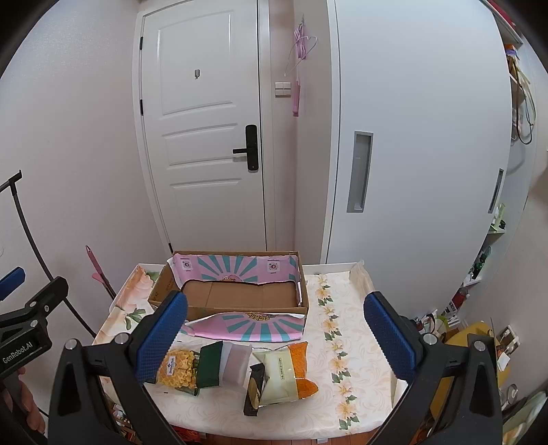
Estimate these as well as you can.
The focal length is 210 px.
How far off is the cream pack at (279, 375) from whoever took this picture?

about 11.2 inches

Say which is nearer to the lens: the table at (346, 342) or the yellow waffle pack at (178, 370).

the yellow waffle pack

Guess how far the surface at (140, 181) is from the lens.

about 45.6 inches

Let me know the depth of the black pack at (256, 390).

about 10.7 inches

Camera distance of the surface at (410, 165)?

about 16.9 inches

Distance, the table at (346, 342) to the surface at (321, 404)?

about 5.7 inches

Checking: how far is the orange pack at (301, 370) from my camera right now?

about 11.5 inches

